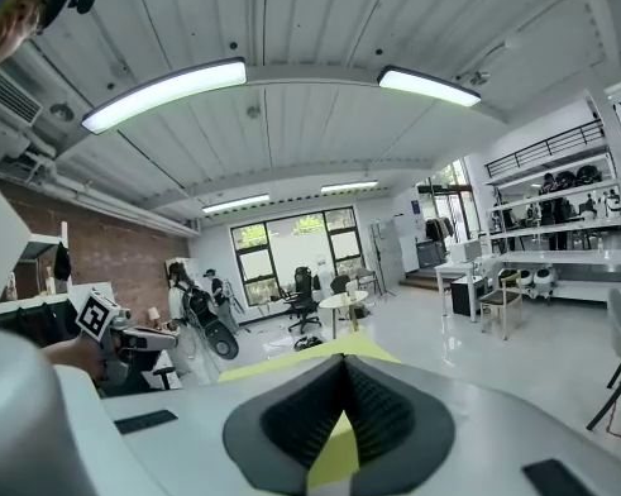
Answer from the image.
how far is the spot at pixel (209, 190) from the spot at pixel (223, 203) in real life
[centimeters]
Answer:
~44 cm
How far off is the spot at pixel (209, 190) from whoever took this picture? [centimeters]
Answer:
~420 cm
What's the distance to the spot at pixel (162, 192) from the camera position? [centimeters]
Answer:
~400 cm
The spot at pixel (192, 203) closer than 300 cm to the lens?
Answer:
No
